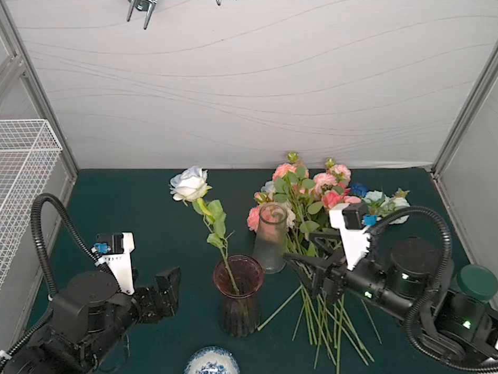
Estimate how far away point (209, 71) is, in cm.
101.2
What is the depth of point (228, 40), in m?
0.945
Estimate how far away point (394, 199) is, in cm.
109.5
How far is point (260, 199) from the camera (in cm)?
107.2
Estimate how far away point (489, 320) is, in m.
0.485
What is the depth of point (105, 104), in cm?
109.1
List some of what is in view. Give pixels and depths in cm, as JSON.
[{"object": "peach pink peony spray", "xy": [259, 198], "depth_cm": 107.5}, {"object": "small pink rose spray", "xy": [291, 179], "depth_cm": 110.8}, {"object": "dark red glass vase", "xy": [238, 277], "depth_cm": 80.9}, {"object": "clear ribbed glass vase", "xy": [270, 246], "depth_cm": 97.1}]
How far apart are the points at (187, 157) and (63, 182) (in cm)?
41.2
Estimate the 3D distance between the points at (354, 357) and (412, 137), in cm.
69.5
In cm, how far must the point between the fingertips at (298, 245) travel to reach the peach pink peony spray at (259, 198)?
44.5
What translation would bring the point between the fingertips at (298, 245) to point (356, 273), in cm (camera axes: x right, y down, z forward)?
7.3, 3.2, -8.3
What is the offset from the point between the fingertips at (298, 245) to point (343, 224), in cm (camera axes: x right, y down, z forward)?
5.1, -4.1, -9.5
